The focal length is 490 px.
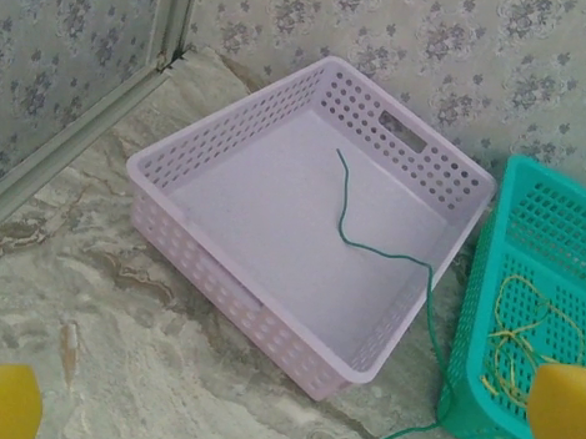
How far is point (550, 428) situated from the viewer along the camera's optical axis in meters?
0.090

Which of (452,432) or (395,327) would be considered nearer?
(395,327)

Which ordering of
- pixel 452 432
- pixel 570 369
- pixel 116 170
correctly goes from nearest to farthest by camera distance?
1. pixel 570 369
2. pixel 452 432
3. pixel 116 170

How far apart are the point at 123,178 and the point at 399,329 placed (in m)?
0.296

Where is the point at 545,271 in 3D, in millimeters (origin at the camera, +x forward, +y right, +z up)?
(626, 317, -65)

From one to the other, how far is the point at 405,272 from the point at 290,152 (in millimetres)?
192

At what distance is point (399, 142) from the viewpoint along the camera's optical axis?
1.990 ft

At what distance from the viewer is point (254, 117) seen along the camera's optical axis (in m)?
0.529

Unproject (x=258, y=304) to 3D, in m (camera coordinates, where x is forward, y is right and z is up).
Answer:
(0.375, -0.027, -0.065)

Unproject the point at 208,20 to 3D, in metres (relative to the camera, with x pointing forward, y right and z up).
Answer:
(0.638, -0.113, 0.264)

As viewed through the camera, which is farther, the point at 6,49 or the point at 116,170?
the point at 116,170

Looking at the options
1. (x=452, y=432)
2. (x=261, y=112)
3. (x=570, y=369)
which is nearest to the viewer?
(x=570, y=369)

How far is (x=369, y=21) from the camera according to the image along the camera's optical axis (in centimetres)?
57.0

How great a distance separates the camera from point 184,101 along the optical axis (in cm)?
58.0

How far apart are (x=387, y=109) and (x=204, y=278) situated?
320 millimetres

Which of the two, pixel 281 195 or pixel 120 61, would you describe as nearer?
pixel 281 195

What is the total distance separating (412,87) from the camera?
605 mm

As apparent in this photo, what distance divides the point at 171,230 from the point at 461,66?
0.386 meters

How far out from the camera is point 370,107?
0.606 m

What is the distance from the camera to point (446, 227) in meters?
0.607

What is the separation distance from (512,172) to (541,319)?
0.161 metres

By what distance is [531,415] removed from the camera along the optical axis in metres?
0.096

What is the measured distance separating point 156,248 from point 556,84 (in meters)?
0.463
